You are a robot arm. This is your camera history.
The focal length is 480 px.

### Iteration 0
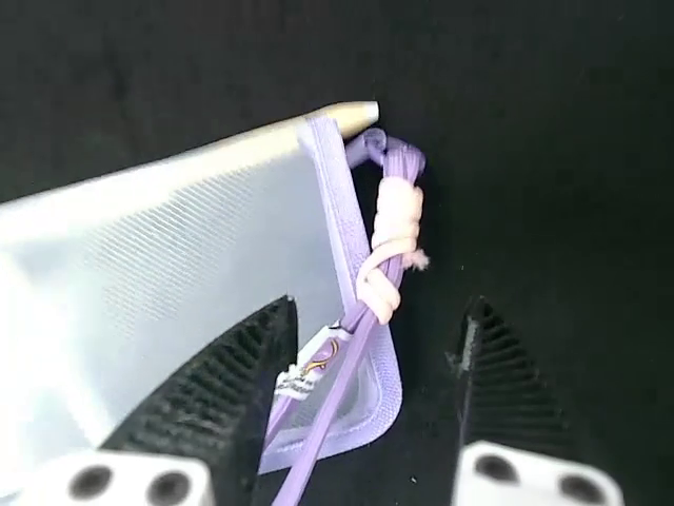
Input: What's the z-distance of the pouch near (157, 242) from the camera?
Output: Roughly 193 millimeters

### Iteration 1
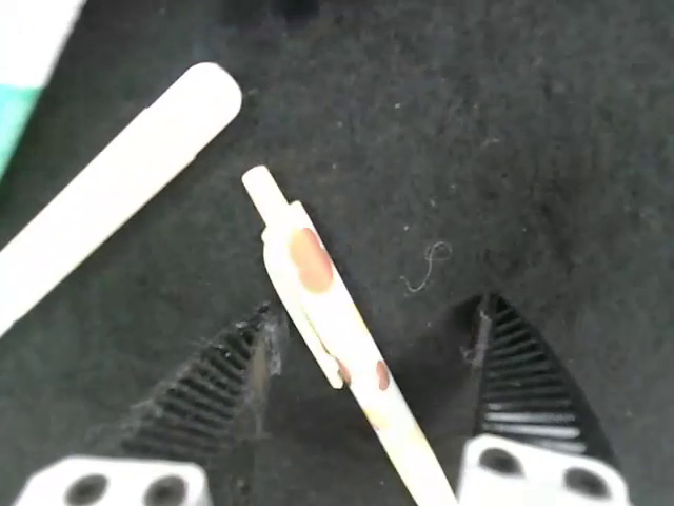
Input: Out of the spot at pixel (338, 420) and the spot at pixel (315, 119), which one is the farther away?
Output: The spot at pixel (338, 420)
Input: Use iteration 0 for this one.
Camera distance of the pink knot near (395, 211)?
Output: Roughly 167 millimeters
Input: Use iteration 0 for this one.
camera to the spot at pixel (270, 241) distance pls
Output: Roughly 189 millimeters
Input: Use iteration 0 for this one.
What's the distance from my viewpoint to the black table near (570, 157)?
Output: Roughly 178 millimeters
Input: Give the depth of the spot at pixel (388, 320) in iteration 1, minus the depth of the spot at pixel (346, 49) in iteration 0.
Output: -56 millimeters
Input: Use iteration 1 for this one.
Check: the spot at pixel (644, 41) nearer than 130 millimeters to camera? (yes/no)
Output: Yes
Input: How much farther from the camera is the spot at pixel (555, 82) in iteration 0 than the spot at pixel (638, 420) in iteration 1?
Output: 34 millimeters
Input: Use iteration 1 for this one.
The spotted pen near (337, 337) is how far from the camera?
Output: Roughly 123 millimeters
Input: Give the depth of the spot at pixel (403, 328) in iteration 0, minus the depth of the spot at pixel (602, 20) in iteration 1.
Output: 91 millimeters
